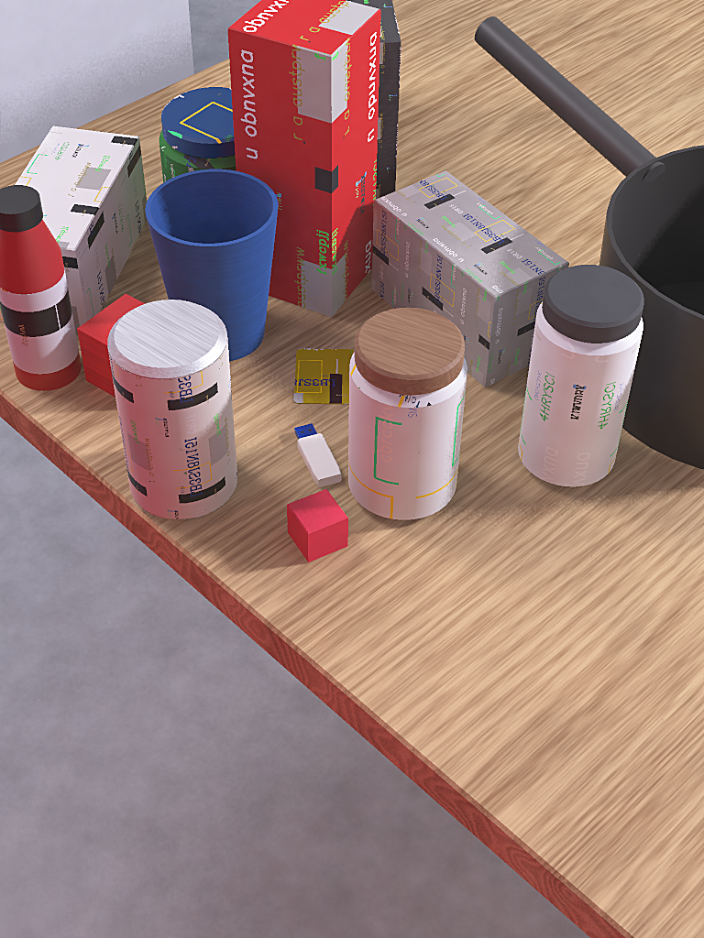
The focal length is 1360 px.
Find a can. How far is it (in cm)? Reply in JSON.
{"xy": [175, 408], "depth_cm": 74.8}
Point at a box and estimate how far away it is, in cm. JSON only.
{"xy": [463, 269], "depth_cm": 86.6}
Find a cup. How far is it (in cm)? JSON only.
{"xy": [220, 266], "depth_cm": 84.8}
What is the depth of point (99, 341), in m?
0.864
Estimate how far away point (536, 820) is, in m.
0.682
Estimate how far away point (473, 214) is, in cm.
90.8
